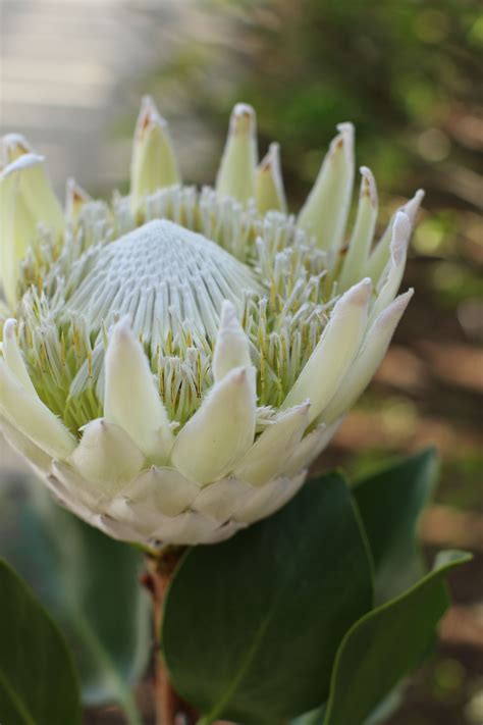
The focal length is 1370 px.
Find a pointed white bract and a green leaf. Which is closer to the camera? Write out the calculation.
Pointed white bract: at (135, 395), depth: about 35.4 cm
Green leaf: at (395, 520), depth: about 46.3 cm
Compare the depths: 35.4 < 46.3
Answer: pointed white bract
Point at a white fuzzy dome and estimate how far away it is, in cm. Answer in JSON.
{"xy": [163, 282], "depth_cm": 39.6}
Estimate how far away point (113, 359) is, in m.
0.35
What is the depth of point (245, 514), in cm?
37.7
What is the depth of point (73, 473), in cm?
36.6
